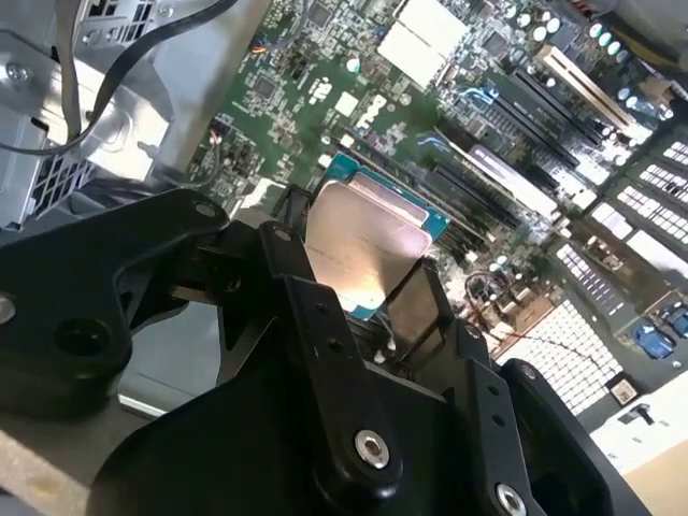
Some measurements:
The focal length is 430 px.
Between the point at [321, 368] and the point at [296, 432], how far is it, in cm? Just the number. 1.1
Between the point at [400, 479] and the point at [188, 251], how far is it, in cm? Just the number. 6.5
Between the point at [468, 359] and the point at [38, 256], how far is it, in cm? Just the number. 8.8
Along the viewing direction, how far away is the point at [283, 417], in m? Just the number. 0.070
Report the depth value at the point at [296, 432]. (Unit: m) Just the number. 0.069
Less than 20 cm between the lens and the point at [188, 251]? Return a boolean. True
